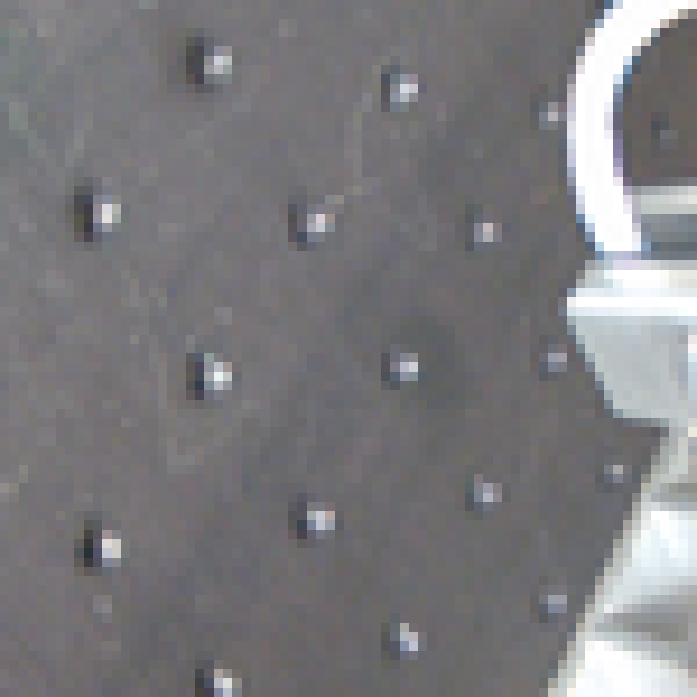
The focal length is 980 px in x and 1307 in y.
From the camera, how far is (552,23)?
0.181 m

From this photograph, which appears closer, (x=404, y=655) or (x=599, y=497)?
(x=404, y=655)

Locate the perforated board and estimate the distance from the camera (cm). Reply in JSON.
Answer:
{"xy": [153, 311], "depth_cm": 13.9}

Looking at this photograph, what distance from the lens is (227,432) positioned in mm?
145

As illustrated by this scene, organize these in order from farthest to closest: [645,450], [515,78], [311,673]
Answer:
[645,450] → [515,78] → [311,673]

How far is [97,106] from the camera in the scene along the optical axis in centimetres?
13.4

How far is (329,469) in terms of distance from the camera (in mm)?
155

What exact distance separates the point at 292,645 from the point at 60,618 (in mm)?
38

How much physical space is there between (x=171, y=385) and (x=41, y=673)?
0.119 feet

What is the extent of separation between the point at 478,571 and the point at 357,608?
2.6 cm

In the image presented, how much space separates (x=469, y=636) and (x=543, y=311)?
47 mm

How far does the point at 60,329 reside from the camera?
0.430 ft

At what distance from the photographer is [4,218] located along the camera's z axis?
0.127m

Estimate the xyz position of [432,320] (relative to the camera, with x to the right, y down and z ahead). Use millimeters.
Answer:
(14, -4, 166)

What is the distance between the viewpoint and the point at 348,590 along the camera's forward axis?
157 millimetres

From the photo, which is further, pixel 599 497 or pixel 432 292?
pixel 599 497

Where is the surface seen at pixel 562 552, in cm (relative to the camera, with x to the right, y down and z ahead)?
(4.1, 3.0, 18.4)

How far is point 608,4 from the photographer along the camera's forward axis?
19.1 centimetres
